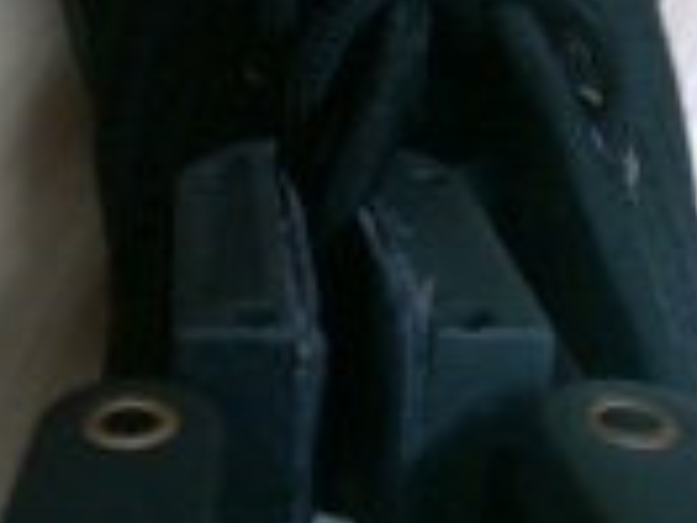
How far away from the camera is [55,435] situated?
71 millimetres

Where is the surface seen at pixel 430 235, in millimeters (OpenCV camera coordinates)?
(6, -2, 95)

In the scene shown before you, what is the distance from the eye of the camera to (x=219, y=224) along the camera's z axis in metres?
0.093

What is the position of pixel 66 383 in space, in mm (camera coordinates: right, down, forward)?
(-50, 21, 199)

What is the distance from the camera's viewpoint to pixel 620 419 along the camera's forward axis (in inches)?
3.09

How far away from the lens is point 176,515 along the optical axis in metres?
0.065

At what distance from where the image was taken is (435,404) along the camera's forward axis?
0.269 feet

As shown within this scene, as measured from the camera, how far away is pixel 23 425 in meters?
0.197

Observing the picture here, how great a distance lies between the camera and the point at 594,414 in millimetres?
77

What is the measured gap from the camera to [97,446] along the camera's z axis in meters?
0.070

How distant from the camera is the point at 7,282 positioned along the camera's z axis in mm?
202
